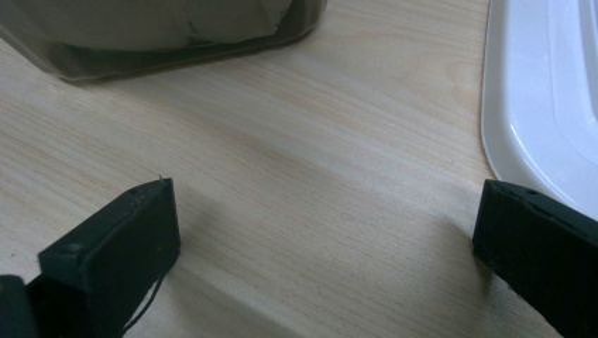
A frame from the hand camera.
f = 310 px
**Range to the spot at (82, 202)? Round it.**
Roughly 10 centimetres.

**I'm checking: the spot at (206, 209) further than 18 centimetres from the camera?**
no

**Determine the additional camera distance of the spot at (468, 83) over the spot at (284, 183). Round it.**
2 centimetres farther.

**How far away does the spot at (102, 44) sit from the point where this was shot? Round it.**
Approximately 11 centimetres.

**Which is nearer to the camera, would you say: the spot at (260, 38) or the spot at (408, 282)?**
I'd say the spot at (408, 282).

**how far is the spot at (408, 282) from the spot at (468, 83) in real life
Round it.**
It comes to 9 centimetres.

**I need the actual distance from the spot at (102, 44) to the spot at (206, 209), not the on-screen one. Round it.**
I get 7 centimetres.

